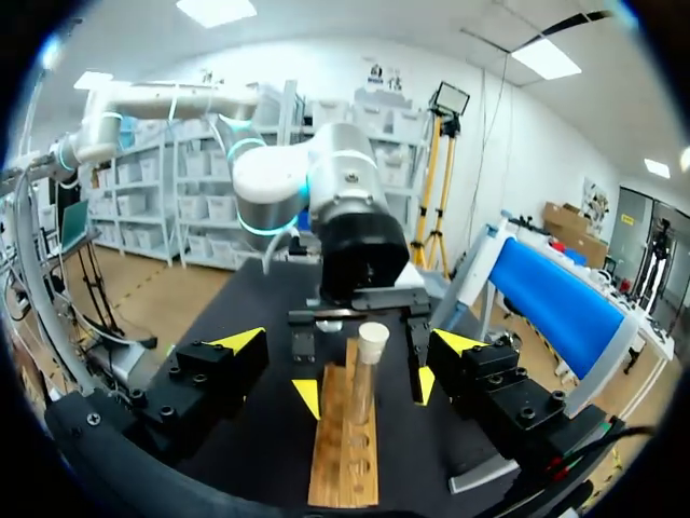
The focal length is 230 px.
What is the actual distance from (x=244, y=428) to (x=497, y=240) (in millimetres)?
442

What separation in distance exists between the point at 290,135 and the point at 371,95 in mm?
1008

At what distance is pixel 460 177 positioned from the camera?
2216 mm

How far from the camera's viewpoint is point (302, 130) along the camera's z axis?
62.20 inches

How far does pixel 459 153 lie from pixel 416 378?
2.56 metres

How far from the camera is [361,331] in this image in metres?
0.16

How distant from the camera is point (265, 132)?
158.1cm

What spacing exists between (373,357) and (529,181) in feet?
10.72

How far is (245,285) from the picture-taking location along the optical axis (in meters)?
0.58

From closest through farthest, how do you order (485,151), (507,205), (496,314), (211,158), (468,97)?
1. (468,97)
2. (211,158)
3. (496,314)
4. (485,151)
5. (507,205)

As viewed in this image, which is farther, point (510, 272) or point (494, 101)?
point (494, 101)

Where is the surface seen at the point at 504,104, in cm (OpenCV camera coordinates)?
(188.6, -180.5, 185.6)

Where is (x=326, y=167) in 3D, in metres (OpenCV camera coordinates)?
(-0.029, -0.101, 0.262)

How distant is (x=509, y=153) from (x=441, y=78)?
3.976ft

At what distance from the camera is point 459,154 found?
212.7 centimetres

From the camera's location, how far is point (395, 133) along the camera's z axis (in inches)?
64.04

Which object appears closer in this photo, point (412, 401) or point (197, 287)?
point (412, 401)

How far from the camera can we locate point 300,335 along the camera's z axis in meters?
0.19

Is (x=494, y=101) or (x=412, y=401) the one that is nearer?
(x=412, y=401)

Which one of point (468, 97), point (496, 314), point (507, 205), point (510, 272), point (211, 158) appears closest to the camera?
point (510, 272)

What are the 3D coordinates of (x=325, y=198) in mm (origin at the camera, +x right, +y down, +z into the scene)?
(-26, -57, 237)

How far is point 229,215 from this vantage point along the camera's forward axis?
185.2 centimetres

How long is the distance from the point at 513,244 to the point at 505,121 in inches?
111.76
